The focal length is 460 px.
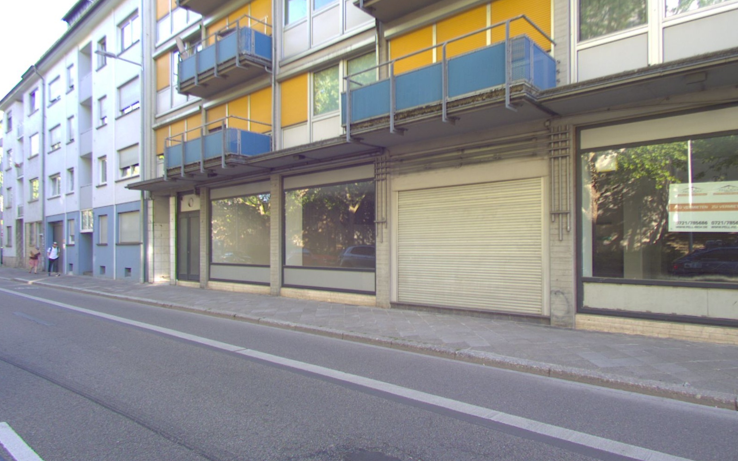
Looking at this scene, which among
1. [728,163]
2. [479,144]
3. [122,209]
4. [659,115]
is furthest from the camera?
[122,209]

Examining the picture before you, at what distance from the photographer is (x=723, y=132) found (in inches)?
259

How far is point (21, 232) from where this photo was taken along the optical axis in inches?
1344

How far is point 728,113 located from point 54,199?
3169 centimetres

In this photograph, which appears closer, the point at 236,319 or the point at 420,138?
the point at 420,138

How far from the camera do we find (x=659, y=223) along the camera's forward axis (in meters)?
13.6

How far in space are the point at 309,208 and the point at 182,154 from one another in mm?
6252

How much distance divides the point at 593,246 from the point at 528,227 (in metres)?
1.15

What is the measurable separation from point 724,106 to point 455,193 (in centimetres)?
446

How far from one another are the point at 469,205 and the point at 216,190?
31.2ft

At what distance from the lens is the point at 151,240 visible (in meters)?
18.4

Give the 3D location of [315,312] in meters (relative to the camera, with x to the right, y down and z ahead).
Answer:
(-1.19, 1.77, 10.27)

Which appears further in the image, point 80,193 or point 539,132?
point 80,193

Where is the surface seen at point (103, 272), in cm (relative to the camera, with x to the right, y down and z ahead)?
(-1291, 196, 2242)

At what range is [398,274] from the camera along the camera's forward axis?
10348mm

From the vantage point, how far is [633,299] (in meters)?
7.27

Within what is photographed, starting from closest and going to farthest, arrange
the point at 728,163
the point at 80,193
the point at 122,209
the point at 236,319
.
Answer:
1. the point at 236,319
2. the point at 728,163
3. the point at 122,209
4. the point at 80,193

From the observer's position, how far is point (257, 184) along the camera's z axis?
1393 cm

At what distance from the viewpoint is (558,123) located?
804cm

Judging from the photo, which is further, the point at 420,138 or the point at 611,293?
the point at 420,138

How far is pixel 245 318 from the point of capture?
398 inches

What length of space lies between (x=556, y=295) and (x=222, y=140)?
9.04m

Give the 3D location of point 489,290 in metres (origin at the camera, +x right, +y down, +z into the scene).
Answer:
(2.31, 1.13, 8.89)
